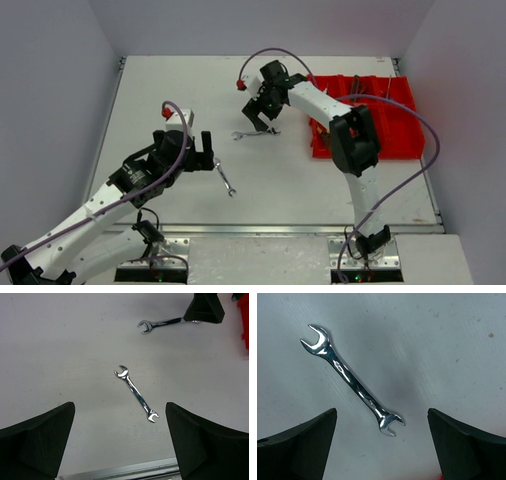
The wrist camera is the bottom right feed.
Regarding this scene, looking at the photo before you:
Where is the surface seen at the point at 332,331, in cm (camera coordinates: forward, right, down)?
(17.8, -5.9, -6.5)

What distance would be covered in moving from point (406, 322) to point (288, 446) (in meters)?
0.16

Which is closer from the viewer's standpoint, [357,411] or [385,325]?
[385,325]

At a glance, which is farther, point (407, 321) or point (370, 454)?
point (370, 454)

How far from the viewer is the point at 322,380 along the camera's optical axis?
0.20 meters

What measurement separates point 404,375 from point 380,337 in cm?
5.5

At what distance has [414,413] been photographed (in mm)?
212

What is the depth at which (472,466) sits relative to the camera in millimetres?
75

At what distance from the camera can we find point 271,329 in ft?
0.58

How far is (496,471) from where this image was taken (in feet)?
0.20

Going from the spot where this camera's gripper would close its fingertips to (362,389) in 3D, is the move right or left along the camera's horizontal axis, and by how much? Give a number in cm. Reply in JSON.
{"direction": "left", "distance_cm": 2.5}

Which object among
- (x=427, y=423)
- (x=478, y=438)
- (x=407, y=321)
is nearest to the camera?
(x=478, y=438)

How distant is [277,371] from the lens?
0.627ft

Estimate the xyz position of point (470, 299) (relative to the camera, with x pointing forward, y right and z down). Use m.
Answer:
(0.170, 0.098, -0.099)

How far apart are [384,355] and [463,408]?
13.1 centimetres

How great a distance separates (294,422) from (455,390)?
0.742 ft

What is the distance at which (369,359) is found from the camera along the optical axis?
0.19 metres

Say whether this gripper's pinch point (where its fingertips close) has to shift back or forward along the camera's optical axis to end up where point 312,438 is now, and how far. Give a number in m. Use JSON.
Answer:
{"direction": "back", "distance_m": 0.050}

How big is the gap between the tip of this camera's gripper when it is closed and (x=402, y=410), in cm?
6.8

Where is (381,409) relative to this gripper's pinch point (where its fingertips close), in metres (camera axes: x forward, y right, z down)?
(0.059, -0.001, 0.007)

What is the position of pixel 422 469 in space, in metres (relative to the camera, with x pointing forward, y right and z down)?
(0.242, 0.063, 0.130)

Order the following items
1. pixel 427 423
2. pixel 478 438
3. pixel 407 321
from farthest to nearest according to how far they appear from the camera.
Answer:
pixel 427 423, pixel 407 321, pixel 478 438

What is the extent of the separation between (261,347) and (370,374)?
133 millimetres

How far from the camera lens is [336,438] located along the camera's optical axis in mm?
222

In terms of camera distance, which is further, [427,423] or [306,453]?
[427,423]

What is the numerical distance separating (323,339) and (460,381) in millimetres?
180

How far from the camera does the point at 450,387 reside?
0.20 meters
